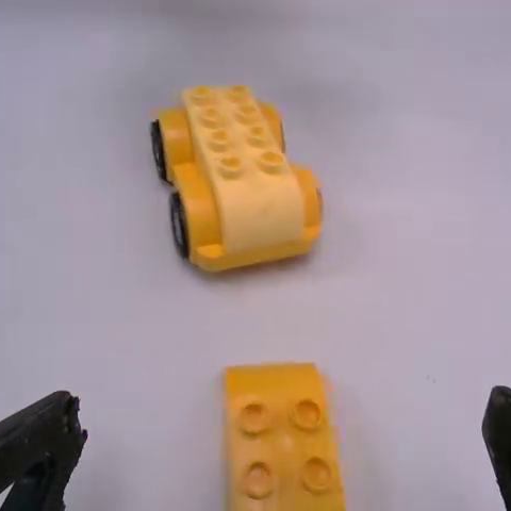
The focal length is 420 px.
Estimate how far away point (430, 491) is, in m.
0.145
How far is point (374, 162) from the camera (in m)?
0.250
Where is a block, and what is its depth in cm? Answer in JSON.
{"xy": [283, 450], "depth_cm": 12.2}
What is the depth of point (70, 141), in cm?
21.9
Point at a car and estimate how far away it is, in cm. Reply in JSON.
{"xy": [249, 202], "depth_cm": 16.1}
